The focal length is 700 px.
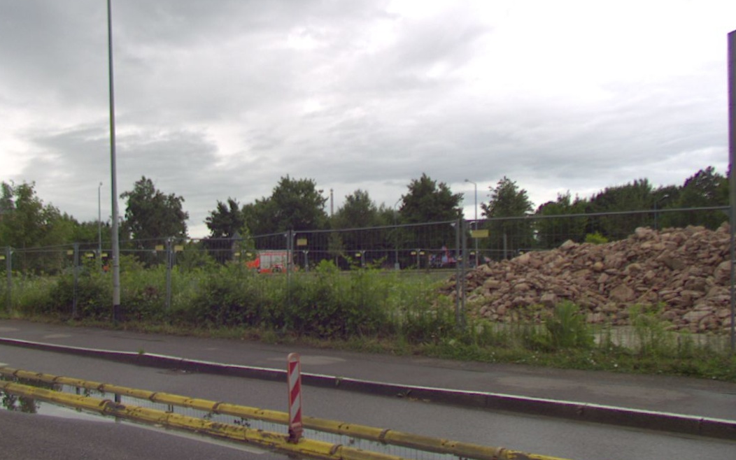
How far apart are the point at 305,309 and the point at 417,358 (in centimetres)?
281

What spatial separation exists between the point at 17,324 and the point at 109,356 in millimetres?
7160

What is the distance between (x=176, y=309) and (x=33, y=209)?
766 inches

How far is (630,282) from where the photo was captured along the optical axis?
709 inches

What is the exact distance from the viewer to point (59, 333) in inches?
595

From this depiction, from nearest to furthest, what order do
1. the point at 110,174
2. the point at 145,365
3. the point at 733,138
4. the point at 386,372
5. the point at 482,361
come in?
the point at 386,372
the point at 482,361
the point at 145,365
the point at 110,174
the point at 733,138

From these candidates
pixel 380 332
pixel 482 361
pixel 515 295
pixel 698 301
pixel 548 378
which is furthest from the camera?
pixel 515 295

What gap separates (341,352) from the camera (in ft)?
37.1

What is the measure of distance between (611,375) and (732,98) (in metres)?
78.4

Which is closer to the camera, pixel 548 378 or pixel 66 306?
pixel 548 378

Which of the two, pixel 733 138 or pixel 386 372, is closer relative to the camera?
pixel 386 372

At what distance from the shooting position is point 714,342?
9608mm

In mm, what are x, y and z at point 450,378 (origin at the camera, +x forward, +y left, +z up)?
(9169, -1020, -1847)

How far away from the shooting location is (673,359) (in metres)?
9.28

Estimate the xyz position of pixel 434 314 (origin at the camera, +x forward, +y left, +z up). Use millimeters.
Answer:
(11302, -995, -1299)

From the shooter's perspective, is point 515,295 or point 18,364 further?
point 515,295

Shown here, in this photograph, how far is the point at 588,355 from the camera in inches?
383

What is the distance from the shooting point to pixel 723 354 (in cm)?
936

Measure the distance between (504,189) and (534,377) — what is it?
72.6 meters

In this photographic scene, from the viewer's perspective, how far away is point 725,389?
8303mm

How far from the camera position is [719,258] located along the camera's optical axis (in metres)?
17.1

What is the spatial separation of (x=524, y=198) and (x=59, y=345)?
234 ft

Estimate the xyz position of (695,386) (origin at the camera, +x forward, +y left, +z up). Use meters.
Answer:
(8.51, -3.57, -1.71)
